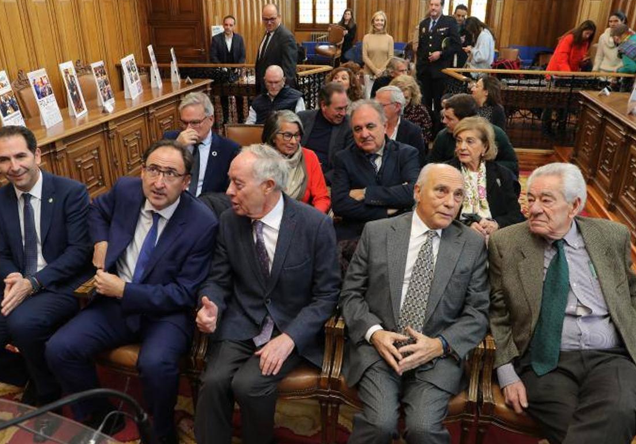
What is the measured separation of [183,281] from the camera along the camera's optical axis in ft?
6.72

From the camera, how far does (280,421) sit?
2.26m

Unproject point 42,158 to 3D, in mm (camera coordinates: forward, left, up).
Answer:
(3645, 1979, 457)

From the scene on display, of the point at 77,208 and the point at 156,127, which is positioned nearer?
the point at 77,208

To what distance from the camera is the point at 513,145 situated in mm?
6579

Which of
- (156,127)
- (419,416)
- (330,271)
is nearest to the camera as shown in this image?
(419,416)

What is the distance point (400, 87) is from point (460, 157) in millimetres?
1532

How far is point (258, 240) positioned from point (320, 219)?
258mm

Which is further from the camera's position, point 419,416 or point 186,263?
point 186,263

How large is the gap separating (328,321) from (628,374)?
40.8 inches

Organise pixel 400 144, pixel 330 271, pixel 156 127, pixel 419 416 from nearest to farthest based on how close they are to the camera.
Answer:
pixel 419 416
pixel 330 271
pixel 400 144
pixel 156 127

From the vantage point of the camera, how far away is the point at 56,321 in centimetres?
217

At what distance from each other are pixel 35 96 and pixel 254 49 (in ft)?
23.7

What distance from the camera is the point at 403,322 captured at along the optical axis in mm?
1933

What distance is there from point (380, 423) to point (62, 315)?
1.43m

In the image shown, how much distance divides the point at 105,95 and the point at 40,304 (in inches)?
122

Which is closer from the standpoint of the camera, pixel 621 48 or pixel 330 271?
pixel 330 271

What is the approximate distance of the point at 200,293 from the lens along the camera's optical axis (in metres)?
2.02

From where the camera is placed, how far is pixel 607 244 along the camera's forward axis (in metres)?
1.91

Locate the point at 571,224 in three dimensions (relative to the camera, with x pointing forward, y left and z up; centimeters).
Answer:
(193, -95, -1)

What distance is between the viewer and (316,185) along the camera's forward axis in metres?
2.94

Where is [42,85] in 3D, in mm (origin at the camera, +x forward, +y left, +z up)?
(3982, 2160, 1068)

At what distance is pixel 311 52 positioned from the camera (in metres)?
12.0
